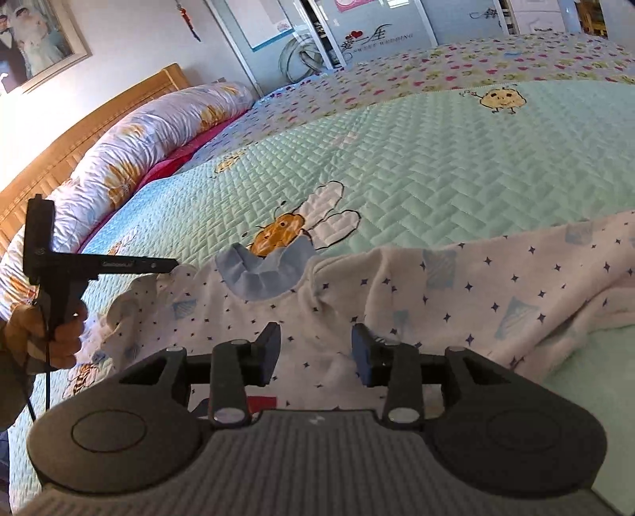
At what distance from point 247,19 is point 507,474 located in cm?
258.6

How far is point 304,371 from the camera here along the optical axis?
16.8cm

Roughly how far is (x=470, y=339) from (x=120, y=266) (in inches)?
12.37

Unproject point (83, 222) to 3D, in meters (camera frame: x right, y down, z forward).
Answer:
(-0.792, -0.126, 0.755)

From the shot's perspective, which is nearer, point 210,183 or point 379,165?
point 379,165

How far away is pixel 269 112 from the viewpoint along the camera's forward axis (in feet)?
3.369

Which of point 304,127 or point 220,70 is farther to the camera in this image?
point 220,70

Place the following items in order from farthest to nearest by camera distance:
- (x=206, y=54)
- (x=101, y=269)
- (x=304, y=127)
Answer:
(x=206, y=54) > (x=304, y=127) > (x=101, y=269)

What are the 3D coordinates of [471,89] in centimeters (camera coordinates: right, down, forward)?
(26.1, -29.3, 39.8)

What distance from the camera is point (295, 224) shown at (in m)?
0.308

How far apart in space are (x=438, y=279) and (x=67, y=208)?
1081 mm

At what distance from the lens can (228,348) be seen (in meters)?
0.091

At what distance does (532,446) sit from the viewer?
3.9cm

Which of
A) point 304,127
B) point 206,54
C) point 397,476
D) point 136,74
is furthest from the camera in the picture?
point 206,54

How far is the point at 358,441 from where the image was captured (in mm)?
50

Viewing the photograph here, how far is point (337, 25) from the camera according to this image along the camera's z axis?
1.577 m

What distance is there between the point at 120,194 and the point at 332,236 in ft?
3.245

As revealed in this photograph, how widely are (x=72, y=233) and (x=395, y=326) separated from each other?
3.383 feet

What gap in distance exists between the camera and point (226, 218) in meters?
0.398

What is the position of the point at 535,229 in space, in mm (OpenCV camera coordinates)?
(150, -22, 165)

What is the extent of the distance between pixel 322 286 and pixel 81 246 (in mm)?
1020

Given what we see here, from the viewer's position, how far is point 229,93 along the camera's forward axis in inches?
48.97
